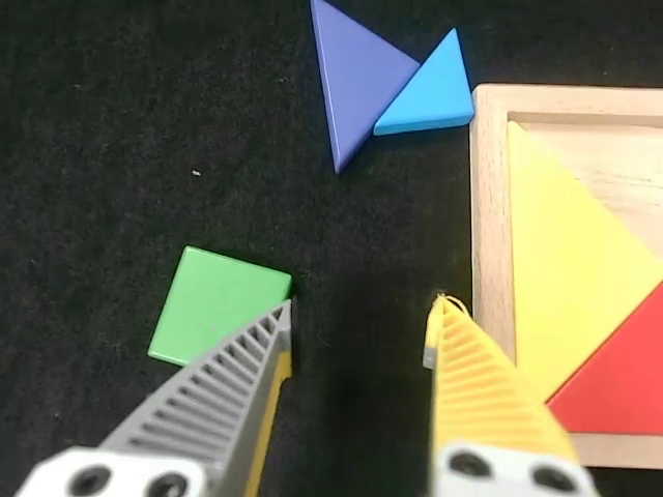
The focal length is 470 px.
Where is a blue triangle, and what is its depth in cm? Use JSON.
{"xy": [430, 88], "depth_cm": 16.3}
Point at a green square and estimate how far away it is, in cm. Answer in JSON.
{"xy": [220, 304], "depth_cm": 14.5}
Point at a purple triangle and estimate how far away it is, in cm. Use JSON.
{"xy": [357, 78], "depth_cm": 16.2}
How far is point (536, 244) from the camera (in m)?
0.154
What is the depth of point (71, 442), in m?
0.145
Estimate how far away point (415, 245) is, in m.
0.158
